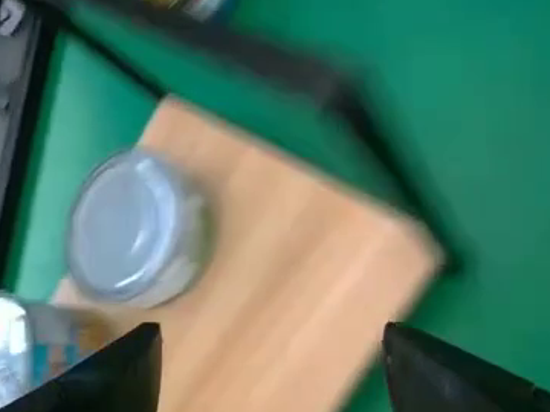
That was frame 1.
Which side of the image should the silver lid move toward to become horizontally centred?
Right
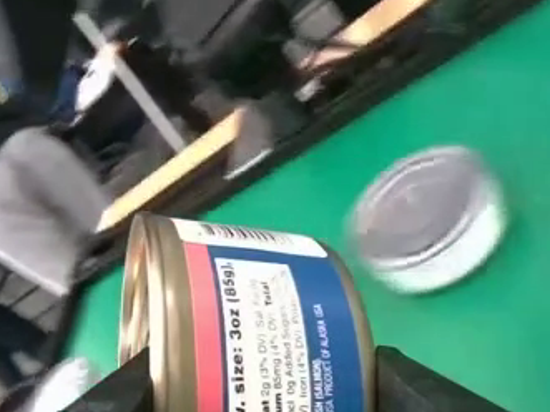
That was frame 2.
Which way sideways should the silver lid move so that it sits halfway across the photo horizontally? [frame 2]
Left
